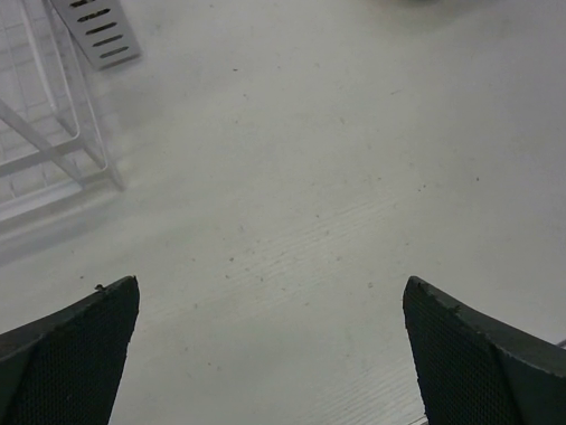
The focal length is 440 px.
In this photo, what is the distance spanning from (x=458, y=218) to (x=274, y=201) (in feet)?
0.551

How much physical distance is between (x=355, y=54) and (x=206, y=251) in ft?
0.810

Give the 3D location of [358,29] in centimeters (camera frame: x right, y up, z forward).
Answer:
(7.8, 18.7, 45.6)

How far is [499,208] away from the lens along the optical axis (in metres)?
0.398

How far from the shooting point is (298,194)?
1.312 ft

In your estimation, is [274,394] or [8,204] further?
[8,204]

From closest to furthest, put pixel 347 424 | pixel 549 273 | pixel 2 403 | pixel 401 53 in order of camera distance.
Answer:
pixel 2 403
pixel 347 424
pixel 549 273
pixel 401 53

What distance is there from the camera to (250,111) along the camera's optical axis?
425mm

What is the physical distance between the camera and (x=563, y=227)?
0.393m

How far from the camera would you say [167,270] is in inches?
14.84

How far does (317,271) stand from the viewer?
1.240 feet

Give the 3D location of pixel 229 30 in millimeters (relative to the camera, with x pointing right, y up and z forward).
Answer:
(-54, 184, 453)

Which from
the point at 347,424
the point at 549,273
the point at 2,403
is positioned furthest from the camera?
the point at 549,273

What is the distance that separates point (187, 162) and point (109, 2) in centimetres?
14.5

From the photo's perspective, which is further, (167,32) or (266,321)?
(167,32)

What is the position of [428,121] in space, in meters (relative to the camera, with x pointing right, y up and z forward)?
(0.142, 0.088, 0.425)

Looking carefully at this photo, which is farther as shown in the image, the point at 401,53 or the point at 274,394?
the point at 401,53

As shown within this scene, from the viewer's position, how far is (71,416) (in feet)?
0.315

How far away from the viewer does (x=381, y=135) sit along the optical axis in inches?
16.49

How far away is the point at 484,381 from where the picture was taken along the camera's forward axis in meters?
0.087

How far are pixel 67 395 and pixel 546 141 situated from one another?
18.01 inches

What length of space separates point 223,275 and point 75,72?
0.818 ft

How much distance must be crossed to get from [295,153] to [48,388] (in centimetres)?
34.2
